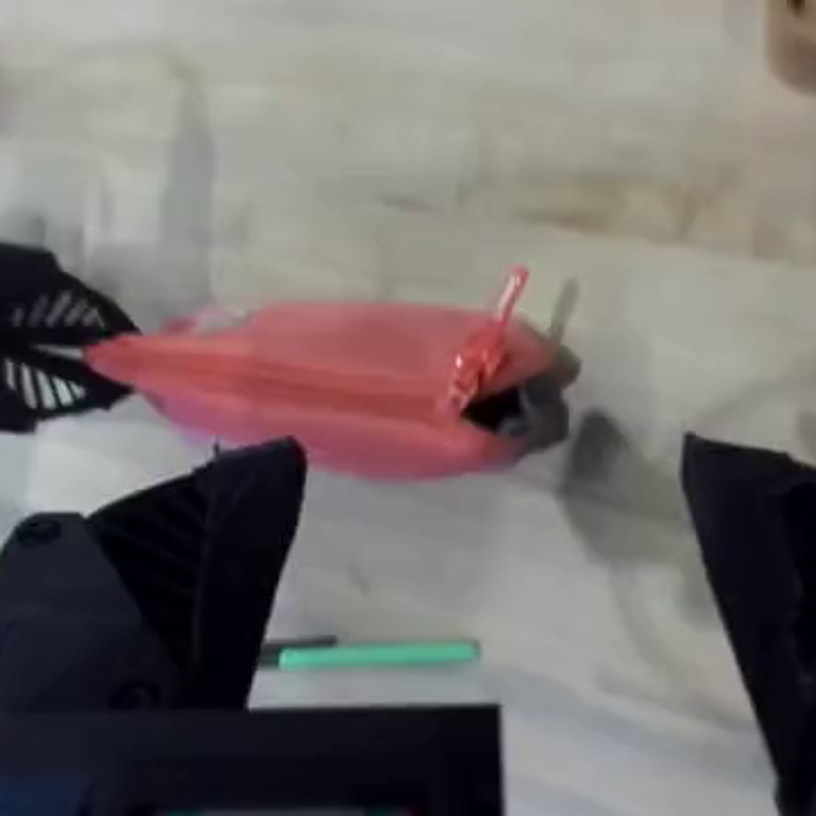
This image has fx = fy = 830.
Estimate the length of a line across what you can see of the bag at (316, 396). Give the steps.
Physical size ~ 20.1 cm
Edges: (168, 418), (559, 361)
Size in the image = sqrt((559 - 168)**2 + (418 - 361)**2) = 395 px
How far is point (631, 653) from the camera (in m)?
0.410
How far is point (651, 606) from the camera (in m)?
0.408
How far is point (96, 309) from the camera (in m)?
0.403
